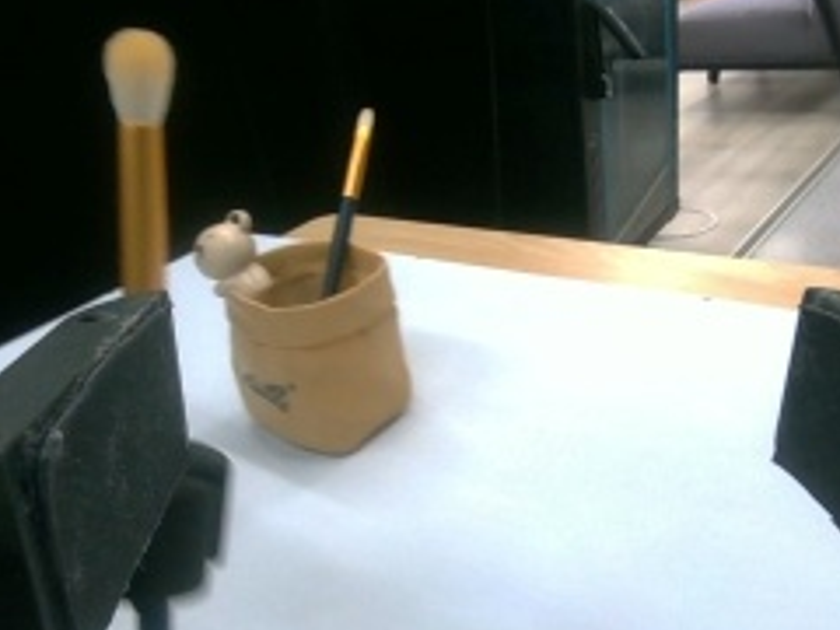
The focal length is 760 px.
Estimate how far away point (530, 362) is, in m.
0.39
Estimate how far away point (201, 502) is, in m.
0.14
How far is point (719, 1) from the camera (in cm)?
312.3
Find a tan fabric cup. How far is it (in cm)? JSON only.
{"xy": [313, 355], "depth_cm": 32.0}
